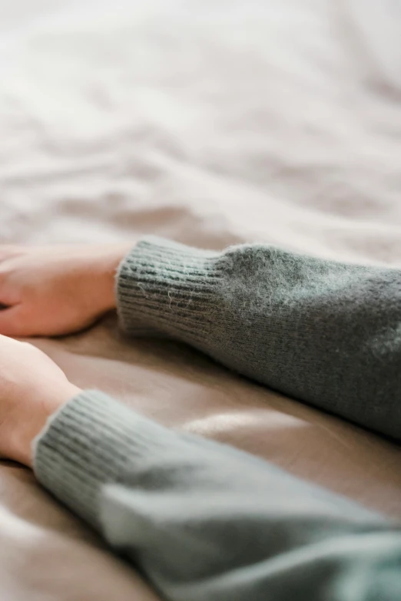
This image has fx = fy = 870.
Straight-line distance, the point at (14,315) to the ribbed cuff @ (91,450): 22.4cm.
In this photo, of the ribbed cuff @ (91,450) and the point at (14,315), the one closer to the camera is the ribbed cuff @ (91,450).
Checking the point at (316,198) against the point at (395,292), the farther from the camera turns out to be the point at (316,198).
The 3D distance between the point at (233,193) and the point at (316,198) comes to 7.7cm.
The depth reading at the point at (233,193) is 81.0cm.
